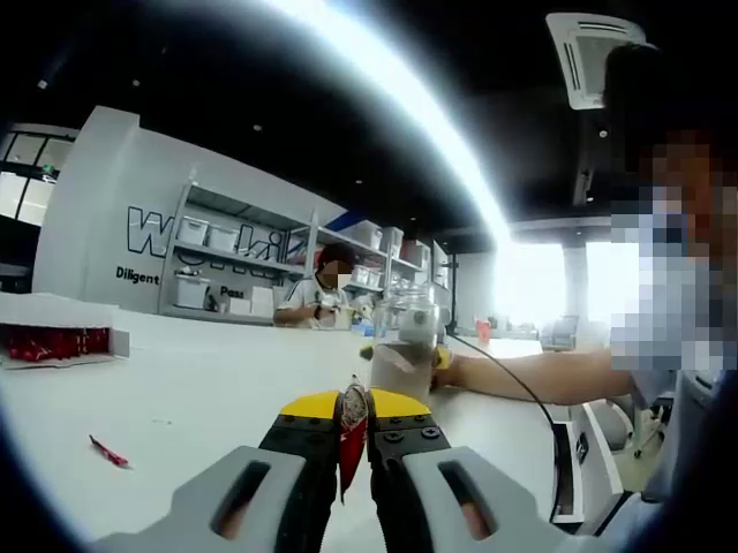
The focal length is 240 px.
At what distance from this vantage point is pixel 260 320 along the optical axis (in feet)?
7.038

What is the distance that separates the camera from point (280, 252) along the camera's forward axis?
10.057 feet

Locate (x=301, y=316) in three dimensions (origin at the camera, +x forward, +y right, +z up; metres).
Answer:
(1.379, -0.353, -0.217)

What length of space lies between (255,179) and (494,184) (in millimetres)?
3378

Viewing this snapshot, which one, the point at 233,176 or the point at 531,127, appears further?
the point at 233,176

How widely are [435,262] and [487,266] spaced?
12.849ft

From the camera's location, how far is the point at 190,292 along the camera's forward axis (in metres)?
1.723

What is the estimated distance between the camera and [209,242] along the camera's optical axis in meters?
1.928

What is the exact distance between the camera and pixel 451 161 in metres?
2.686

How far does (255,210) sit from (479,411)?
2.610 meters

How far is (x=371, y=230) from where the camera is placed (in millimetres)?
3741

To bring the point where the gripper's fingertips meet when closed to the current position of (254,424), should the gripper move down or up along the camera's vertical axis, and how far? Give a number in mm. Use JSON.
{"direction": "down", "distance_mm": 108}

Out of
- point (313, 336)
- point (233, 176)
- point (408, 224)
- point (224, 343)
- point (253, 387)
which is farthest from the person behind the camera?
point (408, 224)

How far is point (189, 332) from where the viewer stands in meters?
0.628

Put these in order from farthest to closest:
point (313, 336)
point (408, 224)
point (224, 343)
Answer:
1. point (408, 224)
2. point (313, 336)
3. point (224, 343)

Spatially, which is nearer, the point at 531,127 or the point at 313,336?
the point at 313,336

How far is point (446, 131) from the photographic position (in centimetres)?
186.5

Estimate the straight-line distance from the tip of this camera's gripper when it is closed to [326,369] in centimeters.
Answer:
42.7

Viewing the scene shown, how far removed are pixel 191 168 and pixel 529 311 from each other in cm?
624.4

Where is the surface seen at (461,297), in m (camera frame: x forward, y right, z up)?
(5.550, 2.430, -0.455)

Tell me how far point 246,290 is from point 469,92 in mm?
3235

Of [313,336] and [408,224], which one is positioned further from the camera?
[408,224]

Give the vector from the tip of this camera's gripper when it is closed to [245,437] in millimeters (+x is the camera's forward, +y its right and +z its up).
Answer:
(55, -112, -104)

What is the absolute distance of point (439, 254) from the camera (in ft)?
6.933

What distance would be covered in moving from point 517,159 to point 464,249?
3367mm

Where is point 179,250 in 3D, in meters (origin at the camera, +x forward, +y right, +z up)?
(2.009, -1.917, 0.300)

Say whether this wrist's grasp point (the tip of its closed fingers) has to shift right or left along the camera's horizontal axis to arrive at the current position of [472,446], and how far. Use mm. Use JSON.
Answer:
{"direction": "right", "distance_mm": 119}
